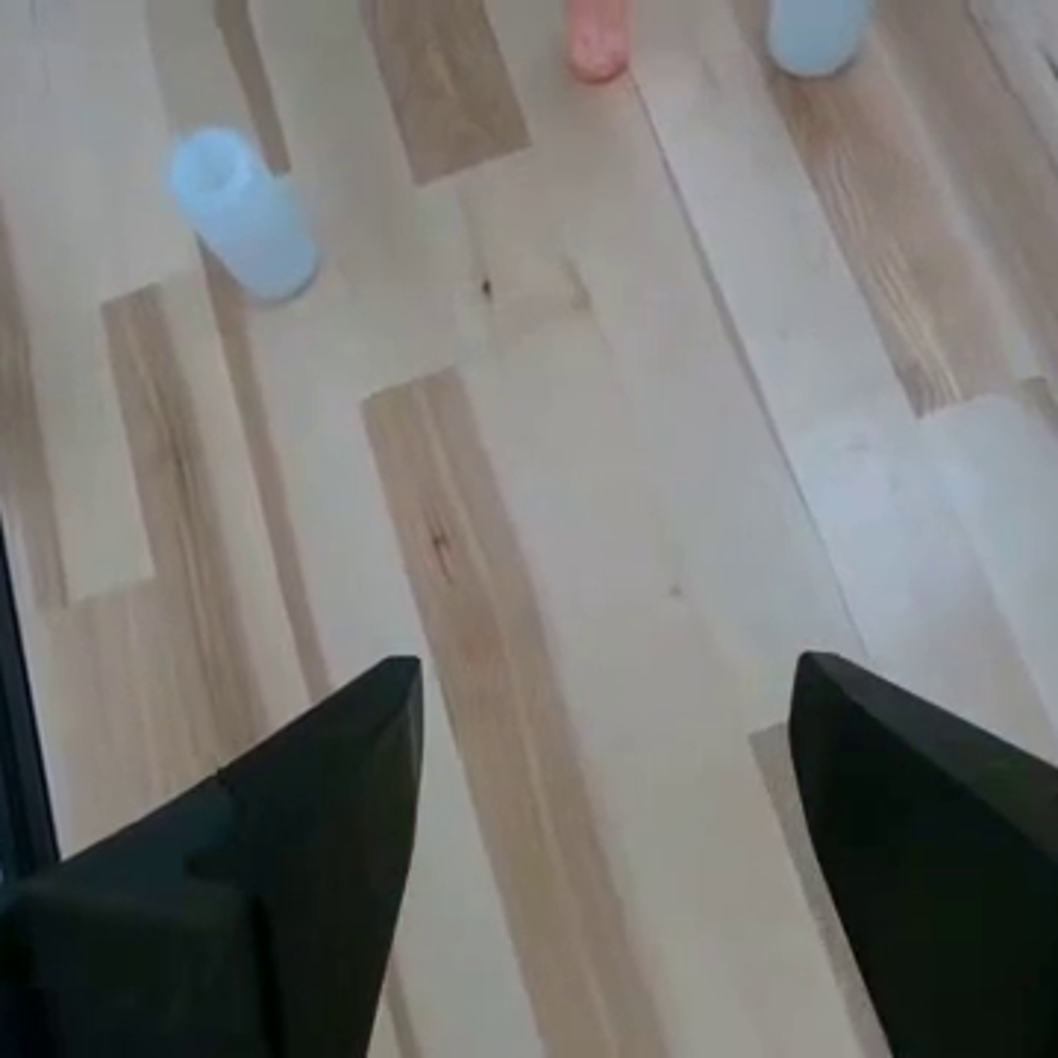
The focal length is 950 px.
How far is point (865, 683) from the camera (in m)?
0.095
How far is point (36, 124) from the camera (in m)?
0.392
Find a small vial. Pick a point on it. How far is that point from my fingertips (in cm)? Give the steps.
Where the fingertips would meet: at (611, 699), depth ≈ 10.9 cm
Small vial: at (233, 195), depth ≈ 29.9 cm
Forward = object depth - fingertip depth = 29.9 - 10.9 = 19.0 cm
Right of the fingertips ≈ -10.1 cm
Down from the fingertips ≈ -12.6 cm
Total distance = √(forward² + right² + down²) = √(19.0² + (-10.1)² + (-12.6)²) = 24.9 cm
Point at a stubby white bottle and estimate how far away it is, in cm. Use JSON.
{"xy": [815, 57], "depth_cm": 33.4}
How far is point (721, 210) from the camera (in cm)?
33.8
